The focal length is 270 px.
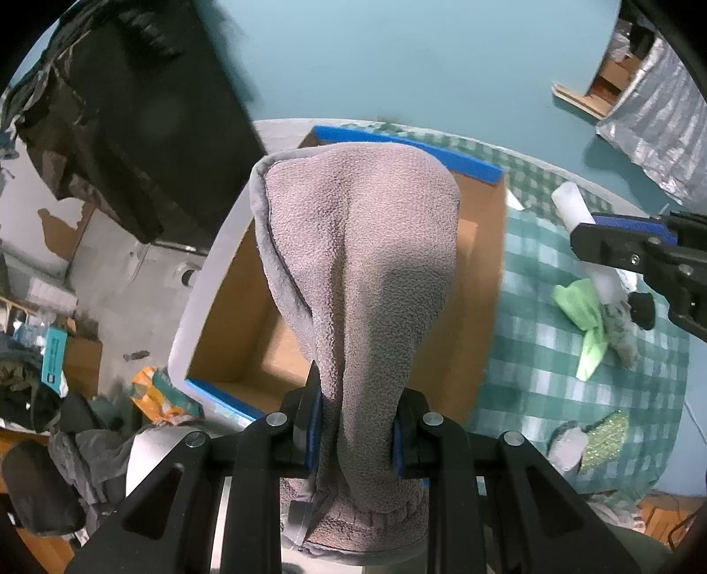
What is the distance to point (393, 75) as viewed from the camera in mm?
576

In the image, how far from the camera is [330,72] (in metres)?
0.60

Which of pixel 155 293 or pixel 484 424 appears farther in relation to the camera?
pixel 155 293

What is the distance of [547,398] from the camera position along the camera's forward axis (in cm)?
25.5

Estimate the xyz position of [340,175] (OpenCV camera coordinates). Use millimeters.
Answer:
(-5, -55, 114)

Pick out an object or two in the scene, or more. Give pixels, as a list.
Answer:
- strip (574, 207)
- grey fleece cloth (358, 274)

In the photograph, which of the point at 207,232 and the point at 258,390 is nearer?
the point at 258,390

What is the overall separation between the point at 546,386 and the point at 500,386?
7.1 cm

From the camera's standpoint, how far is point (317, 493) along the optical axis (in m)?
0.09

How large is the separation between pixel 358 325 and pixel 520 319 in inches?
11.32

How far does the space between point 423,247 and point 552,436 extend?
0.33 metres

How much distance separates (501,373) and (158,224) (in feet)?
3.42

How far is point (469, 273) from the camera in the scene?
0.30 meters

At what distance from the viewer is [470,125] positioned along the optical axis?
668mm

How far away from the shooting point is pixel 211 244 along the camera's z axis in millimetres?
927

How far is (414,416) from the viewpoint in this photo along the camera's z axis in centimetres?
8.0

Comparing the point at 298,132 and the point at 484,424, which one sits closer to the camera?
the point at 484,424

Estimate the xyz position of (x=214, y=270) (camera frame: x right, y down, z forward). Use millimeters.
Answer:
(-189, -37, 339)
